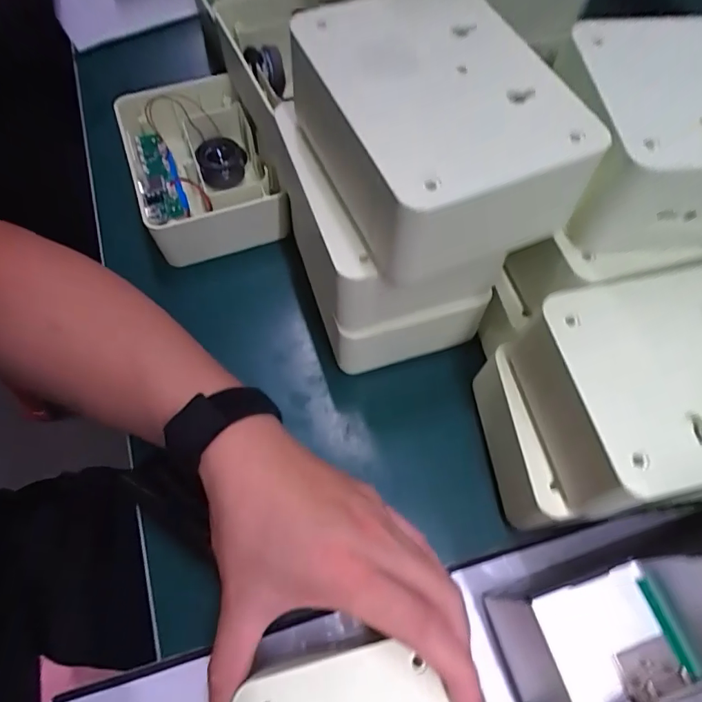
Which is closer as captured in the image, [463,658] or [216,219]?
[463,658]

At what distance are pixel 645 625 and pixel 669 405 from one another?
0.313 feet

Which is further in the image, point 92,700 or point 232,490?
point 92,700

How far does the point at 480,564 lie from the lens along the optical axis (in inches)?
11.39

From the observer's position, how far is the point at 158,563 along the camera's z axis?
11.02 inches

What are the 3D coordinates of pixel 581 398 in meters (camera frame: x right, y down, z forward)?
(0.105, 0.021, 0.220)

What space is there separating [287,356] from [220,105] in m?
0.23

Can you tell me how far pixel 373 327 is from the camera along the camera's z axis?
29.1 cm

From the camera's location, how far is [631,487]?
0.667 ft

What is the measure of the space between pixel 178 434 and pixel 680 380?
242 mm

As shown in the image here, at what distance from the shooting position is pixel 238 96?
39.1 cm

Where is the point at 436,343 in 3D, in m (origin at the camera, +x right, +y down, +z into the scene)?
(0.060, -0.005, 0.335)

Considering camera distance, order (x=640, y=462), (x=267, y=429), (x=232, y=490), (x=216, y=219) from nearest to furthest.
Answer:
(x=640, y=462) → (x=232, y=490) → (x=267, y=429) → (x=216, y=219)

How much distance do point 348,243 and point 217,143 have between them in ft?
0.71

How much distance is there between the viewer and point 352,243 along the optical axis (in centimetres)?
25.1

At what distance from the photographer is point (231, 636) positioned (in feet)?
0.73

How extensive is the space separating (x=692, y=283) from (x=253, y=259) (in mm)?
297

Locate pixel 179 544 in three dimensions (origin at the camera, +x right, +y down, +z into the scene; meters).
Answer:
(-0.098, 0.110, 0.276)

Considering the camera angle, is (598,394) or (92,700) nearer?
(598,394)

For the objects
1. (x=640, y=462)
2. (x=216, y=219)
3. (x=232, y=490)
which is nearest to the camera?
(x=640, y=462)

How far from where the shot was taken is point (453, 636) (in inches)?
8.48

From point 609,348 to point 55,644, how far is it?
0.39 m

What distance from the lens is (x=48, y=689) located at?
32.1 centimetres
